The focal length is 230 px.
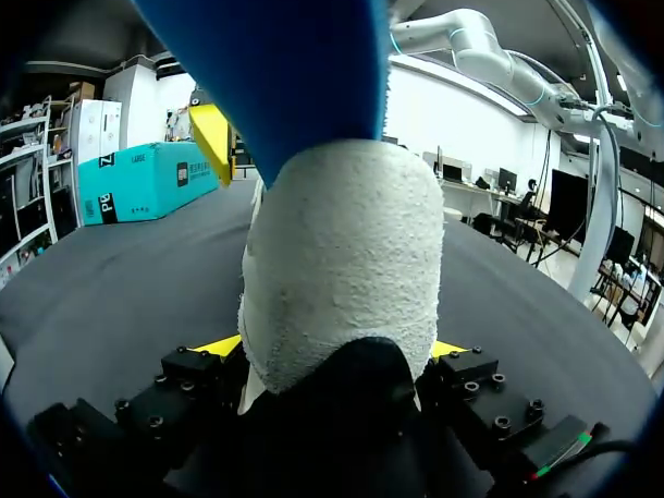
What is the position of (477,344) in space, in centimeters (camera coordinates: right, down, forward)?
(11.2, 7.4, 14.0)

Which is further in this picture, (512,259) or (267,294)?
(512,259)

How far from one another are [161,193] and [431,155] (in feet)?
11.665

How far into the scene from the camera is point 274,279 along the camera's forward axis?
62mm

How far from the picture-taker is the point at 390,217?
0.193 ft

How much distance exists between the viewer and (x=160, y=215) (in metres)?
0.367

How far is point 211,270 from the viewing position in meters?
0.215

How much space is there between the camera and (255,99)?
0.049 m

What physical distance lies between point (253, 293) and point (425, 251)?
0.054 meters

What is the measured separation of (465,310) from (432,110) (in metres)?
3.799

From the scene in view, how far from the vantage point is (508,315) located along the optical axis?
0.172 meters

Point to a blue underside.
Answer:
(268, 60)

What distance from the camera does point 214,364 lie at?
0.215ft

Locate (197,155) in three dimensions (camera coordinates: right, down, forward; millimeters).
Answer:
(-365, -255, 511)

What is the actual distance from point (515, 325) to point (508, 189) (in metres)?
4.485

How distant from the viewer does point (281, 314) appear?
0.061 meters

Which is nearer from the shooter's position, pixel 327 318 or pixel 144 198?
pixel 327 318

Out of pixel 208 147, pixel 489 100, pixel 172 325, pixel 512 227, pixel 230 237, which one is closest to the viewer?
pixel 208 147
